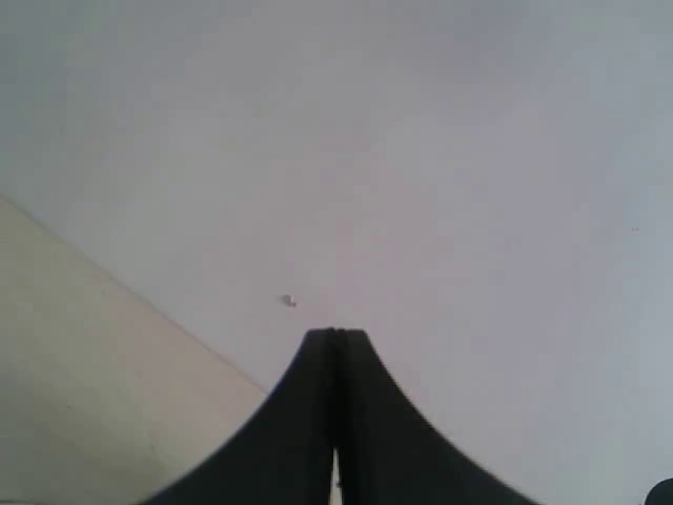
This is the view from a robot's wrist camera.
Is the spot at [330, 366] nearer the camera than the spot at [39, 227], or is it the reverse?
spot at [330, 366]
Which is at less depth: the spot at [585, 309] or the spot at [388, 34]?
spot at [388, 34]
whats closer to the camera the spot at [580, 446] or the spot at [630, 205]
spot at [630, 205]
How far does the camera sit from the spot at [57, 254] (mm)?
610
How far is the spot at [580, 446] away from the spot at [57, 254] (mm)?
768
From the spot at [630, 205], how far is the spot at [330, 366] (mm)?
671
